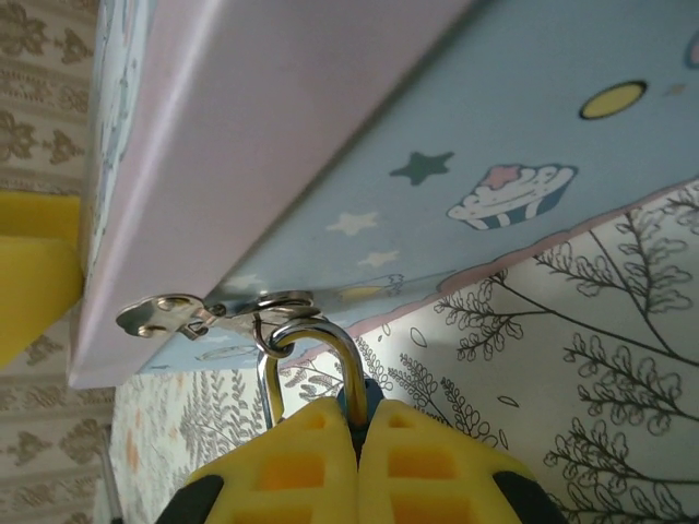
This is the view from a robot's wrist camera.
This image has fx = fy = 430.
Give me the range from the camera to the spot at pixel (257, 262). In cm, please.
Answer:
6.9cm
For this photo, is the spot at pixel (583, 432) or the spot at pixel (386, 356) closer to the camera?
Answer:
the spot at pixel (583, 432)
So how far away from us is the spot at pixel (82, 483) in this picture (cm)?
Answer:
63.0cm
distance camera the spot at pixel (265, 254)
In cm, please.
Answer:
6.7cm
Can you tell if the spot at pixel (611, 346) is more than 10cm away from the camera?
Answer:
no
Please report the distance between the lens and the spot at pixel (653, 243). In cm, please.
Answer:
7.0cm
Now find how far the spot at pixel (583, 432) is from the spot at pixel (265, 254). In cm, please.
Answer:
6.4cm
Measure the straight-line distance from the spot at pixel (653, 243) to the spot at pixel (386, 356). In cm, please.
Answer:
7.2cm
